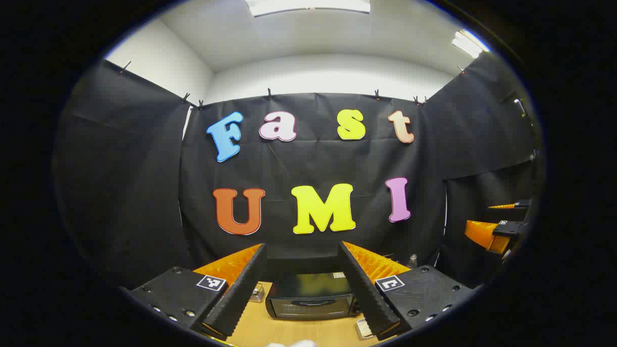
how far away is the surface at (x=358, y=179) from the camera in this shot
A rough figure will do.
about 32 inches

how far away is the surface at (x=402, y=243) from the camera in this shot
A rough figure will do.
about 28 inches

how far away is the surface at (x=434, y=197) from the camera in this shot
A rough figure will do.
about 28 inches

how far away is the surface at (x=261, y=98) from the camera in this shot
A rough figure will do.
about 35 inches

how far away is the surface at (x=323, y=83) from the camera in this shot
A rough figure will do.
about 53 inches

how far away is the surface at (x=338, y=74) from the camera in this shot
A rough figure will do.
about 53 inches

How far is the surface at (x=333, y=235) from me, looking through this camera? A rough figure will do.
about 28 inches

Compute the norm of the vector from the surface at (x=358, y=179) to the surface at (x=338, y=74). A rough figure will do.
about 52 inches

